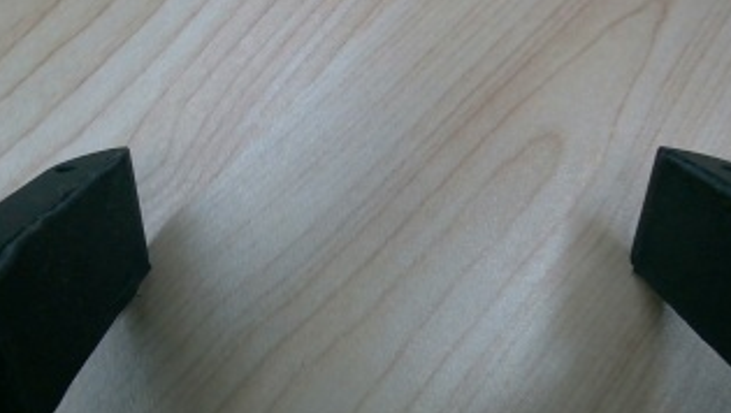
How much distance separates the camera from pixel (x=516, y=110)?
[1] 0.11 meters
[2] 0.02 meters
[3] 0.06 meters
[4] 0.04 meters
=> 1
How much distance separates the camera from pixel (x=437, y=147)?
[1] 0.11 meters
[2] 0.07 meters
=> 1
How much distance separates the camera from pixel (x=637, y=19)?
[1] 0.08 meters
[2] 0.12 meters
=> 2
How much distance separates the camera from pixel (x=182, y=274)?
[1] 0.06 meters
[2] 0.10 meters
=> 2
How much distance separates the camera from pixel (x=40, y=5)?
[1] 0.12 meters
[2] 0.17 meters
=> 1
How much distance separates the camera from pixel (x=323, y=105)?
[1] 0.07 meters
[2] 0.11 meters
=> 2
